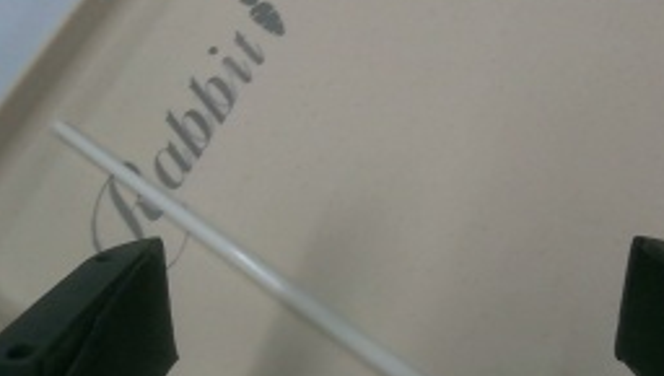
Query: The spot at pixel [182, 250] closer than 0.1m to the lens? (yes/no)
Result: no
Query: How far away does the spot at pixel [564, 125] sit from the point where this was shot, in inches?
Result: 7.2in
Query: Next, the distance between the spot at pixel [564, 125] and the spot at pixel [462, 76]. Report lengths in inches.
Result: 1.4in
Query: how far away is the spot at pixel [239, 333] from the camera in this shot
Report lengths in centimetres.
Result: 15.8cm
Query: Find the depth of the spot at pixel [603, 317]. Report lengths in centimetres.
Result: 16.3cm
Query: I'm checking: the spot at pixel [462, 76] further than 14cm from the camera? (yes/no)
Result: yes
